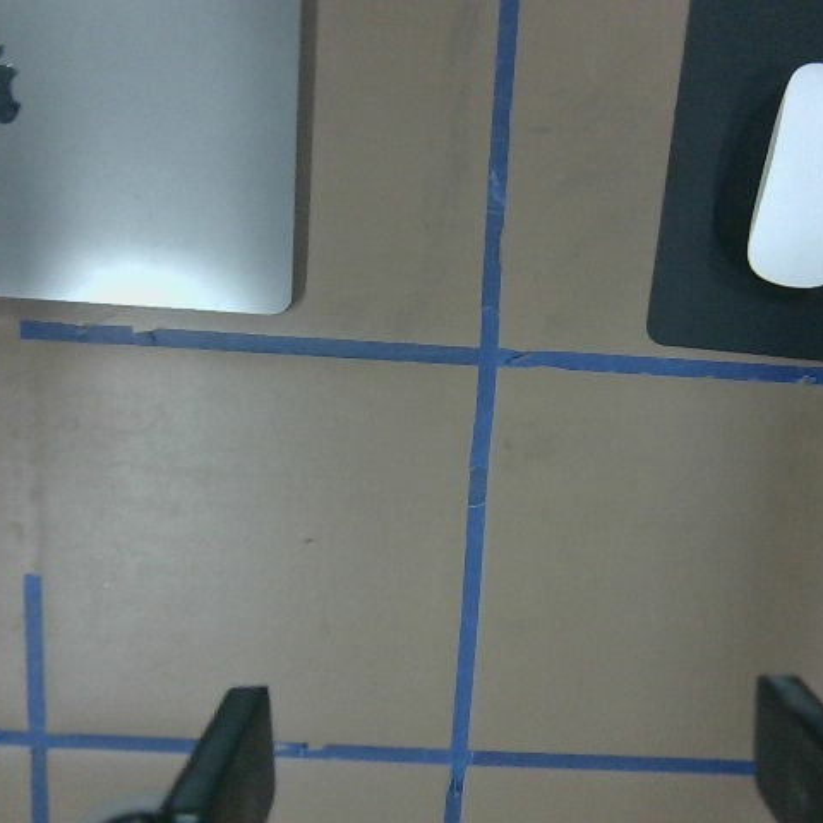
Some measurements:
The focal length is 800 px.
<question>find the forward offset of the white mouse near column 818, row 174 from the fingertips along the gripper's axis
Answer in centimeters.</question>
<answer>25.8</answer>
<question>What horizontal-and-vertical displacement aligns the gripper with the white mouse near column 818, row 174? Answer in centimeters. Count right and down as positive.</question>
<answer>(17.3, -14.9)</answer>
